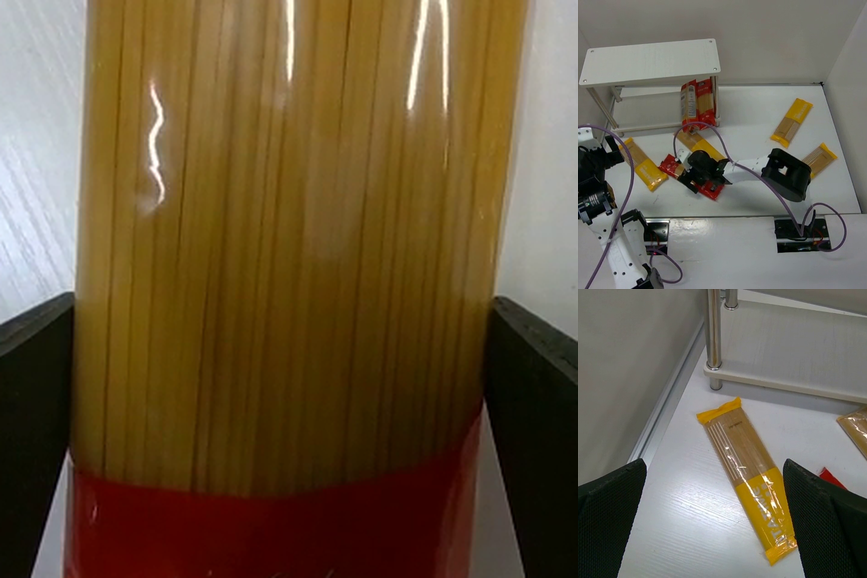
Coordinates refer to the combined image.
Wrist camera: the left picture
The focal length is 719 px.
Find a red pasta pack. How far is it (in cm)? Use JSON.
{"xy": [303, 247], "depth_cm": 11.3}
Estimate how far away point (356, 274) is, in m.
0.115
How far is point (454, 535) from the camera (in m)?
0.128
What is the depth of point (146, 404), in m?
0.117
